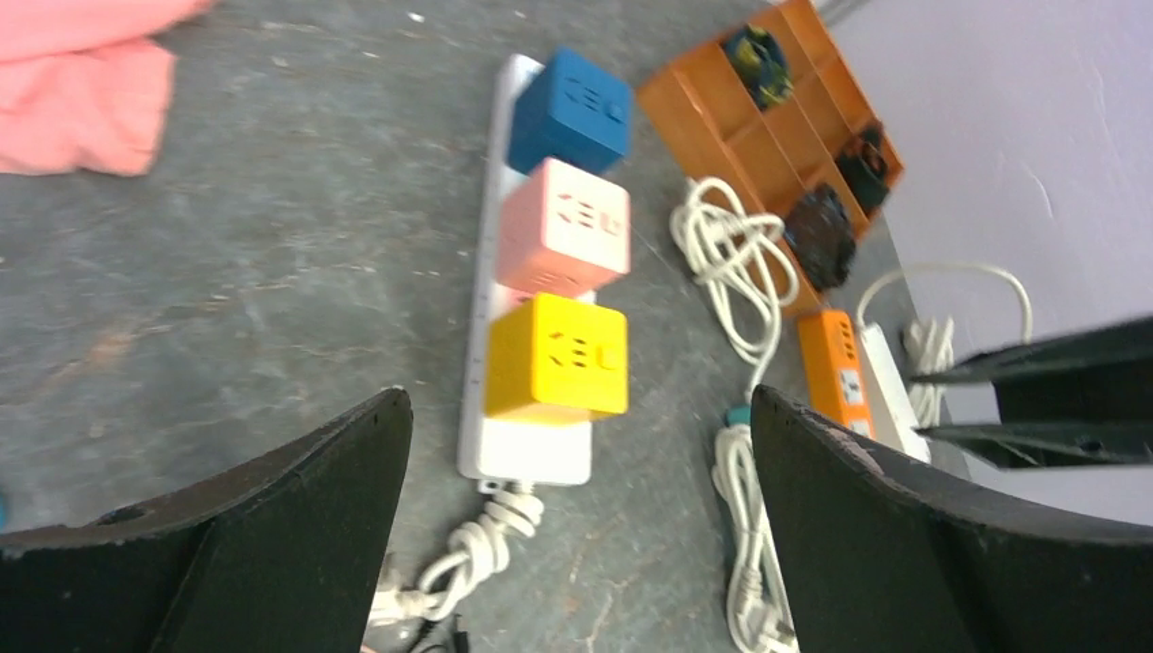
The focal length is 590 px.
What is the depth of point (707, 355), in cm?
50.5
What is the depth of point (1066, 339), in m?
0.329
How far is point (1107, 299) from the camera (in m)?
0.656
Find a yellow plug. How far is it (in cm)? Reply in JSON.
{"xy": [558, 357], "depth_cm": 30.3}
